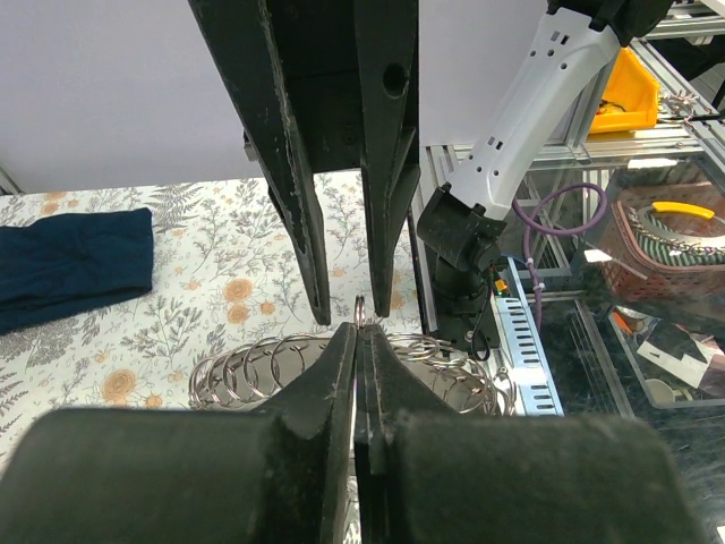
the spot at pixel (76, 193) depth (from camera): 0.759 m.
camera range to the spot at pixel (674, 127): 0.791 m.
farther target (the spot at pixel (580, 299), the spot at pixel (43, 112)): The spot at pixel (43, 112).
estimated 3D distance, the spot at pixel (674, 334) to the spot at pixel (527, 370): 0.192 m.
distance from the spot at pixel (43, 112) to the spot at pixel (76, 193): 0.133 m.
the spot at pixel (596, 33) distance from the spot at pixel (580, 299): 0.316 m.
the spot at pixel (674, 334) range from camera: 0.525 m.
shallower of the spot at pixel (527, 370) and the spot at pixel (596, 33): The spot at pixel (596, 33).
